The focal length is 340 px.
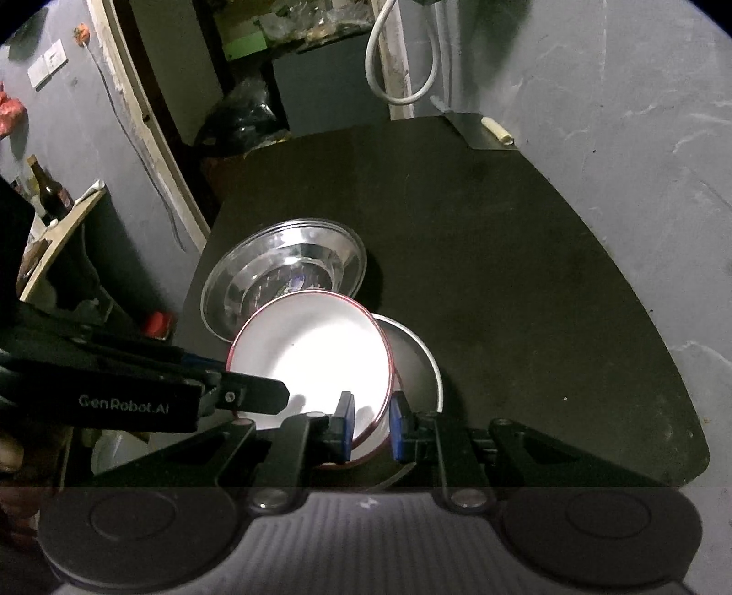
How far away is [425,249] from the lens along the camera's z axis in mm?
349

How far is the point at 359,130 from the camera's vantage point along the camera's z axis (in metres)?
0.596

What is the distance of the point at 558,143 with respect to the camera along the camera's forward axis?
1.167ft

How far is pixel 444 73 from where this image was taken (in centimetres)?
66.4

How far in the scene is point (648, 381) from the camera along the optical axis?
0.215 metres

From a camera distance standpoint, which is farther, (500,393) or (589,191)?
(589,191)

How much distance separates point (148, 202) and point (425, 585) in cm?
124.8

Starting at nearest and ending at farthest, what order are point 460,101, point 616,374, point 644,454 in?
point 644,454
point 616,374
point 460,101

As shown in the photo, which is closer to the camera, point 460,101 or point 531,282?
point 531,282

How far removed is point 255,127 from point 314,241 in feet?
5.087

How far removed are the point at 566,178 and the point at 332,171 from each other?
0.341 meters

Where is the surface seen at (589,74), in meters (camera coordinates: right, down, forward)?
(0.231, -0.250, 0.231)

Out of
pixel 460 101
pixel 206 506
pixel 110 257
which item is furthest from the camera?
pixel 110 257

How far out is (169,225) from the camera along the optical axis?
40.17 inches

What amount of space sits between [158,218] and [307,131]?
2.069ft

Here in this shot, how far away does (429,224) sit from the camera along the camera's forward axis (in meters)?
0.374

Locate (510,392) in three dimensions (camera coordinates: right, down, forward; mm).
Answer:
(107, 60, 238)

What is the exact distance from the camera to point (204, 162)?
1614mm

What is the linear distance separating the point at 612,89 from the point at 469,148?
29.6 cm

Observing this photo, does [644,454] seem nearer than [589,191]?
Yes

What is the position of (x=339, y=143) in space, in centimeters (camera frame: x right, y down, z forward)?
(-5.4, -31.2, 56.8)

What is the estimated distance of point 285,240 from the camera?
354mm

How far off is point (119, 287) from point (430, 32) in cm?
144.3
